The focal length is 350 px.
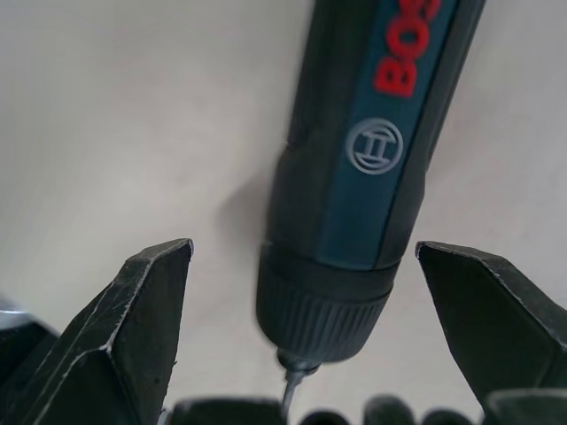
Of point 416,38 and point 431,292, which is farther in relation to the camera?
point 431,292

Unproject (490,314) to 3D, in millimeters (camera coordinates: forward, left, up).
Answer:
(74, -43, -21)

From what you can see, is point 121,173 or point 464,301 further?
point 121,173

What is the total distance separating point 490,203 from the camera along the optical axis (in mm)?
105

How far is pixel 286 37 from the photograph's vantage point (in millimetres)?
92

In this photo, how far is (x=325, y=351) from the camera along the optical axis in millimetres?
90

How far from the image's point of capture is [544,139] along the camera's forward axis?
0.098 meters

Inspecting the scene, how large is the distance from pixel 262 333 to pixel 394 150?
0.194 ft

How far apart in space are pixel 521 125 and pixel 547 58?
0.017 meters

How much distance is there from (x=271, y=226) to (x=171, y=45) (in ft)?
0.191

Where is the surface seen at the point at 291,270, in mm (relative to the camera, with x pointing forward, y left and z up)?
(85, -1, -13)

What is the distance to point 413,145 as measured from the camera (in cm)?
7.5

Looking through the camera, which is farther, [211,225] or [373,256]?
[211,225]

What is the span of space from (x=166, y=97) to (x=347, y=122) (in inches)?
2.30

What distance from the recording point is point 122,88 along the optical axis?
100 millimetres

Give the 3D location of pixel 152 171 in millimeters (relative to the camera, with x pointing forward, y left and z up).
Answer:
(109, 43, 14)

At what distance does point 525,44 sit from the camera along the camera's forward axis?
88 millimetres

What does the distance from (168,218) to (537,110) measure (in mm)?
114

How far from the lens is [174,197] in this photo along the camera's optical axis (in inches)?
4.39

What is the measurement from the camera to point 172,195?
11.1 cm
